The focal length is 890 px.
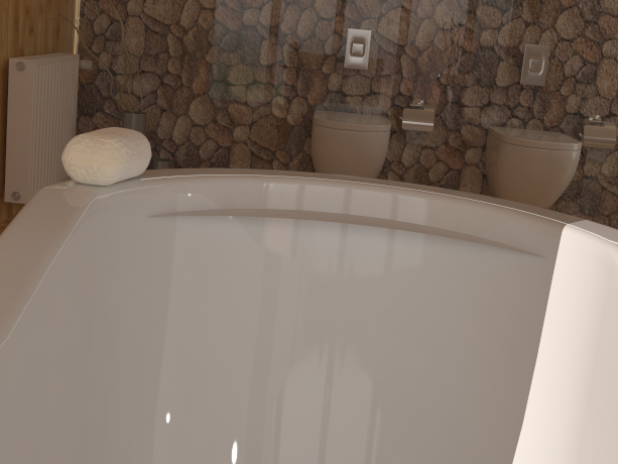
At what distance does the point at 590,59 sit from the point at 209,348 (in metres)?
3.55

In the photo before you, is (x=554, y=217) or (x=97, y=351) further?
(x=554, y=217)

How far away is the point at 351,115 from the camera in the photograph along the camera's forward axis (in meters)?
4.43

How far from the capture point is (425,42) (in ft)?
14.7

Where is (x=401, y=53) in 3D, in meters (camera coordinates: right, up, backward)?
(0.47, 0.90, -4.49)

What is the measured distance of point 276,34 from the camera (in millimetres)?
4485

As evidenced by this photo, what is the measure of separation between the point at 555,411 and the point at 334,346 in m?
0.38

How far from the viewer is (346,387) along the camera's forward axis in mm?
1510

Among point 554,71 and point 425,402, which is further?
point 554,71

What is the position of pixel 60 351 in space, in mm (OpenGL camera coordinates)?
(-310, -149, -1111)

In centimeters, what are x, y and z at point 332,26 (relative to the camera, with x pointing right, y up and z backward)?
(12, 103, -447)

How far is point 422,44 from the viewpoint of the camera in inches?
176

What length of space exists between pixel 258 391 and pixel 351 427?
6.4 inches

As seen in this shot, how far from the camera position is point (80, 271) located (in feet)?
3.83

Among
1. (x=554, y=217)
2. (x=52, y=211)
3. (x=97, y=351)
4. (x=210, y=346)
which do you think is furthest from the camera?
(x=210, y=346)

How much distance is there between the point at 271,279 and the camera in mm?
1494

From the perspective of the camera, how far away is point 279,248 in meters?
1.49

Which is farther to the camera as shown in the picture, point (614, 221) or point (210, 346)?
point (614, 221)

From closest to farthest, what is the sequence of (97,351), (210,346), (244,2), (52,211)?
(52,211), (97,351), (210,346), (244,2)

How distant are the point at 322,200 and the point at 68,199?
0.46m

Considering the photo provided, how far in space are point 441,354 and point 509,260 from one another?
0.19 metres

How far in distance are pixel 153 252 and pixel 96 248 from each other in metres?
0.15

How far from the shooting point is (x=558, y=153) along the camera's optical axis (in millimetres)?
4081
